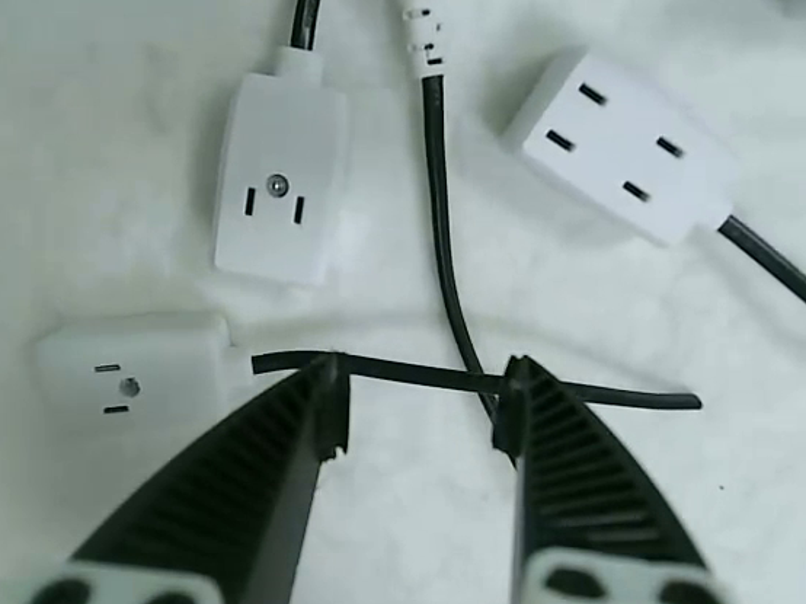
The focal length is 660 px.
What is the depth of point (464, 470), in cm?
20.3
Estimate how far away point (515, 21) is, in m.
0.165
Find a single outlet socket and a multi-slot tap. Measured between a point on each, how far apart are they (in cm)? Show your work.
Single outlet socket: at (277, 182), depth ≈ 16.0 cm
Multi-slot tap: at (623, 144), depth ≈ 15.2 cm
Gap in the image plane ≈ 8.1 cm
Depth gap = 16.0 − 15.2 = 0.8 cm
Total distance = √(gap in the image plane² + depth gap²) = √(8.1² + 0.8²) = 8.1 cm
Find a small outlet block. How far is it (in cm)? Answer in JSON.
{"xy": [131, 367], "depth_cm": 17.5}
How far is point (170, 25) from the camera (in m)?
0.170
